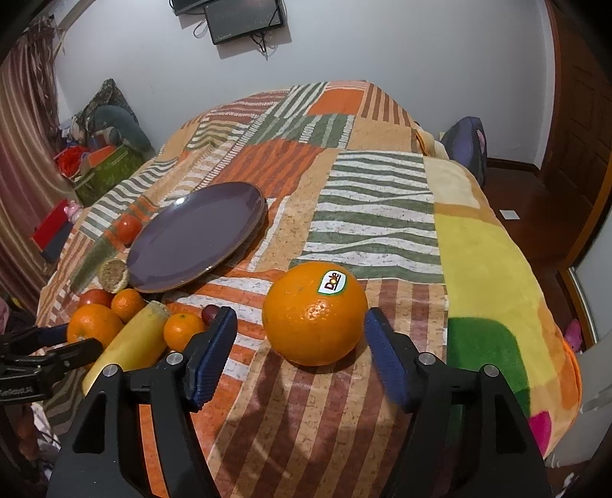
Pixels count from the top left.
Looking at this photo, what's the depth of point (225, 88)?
1.084 meters
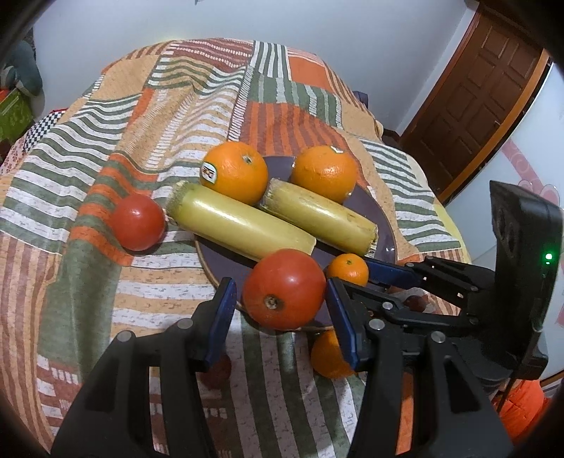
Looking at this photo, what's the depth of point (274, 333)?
0.139 meters
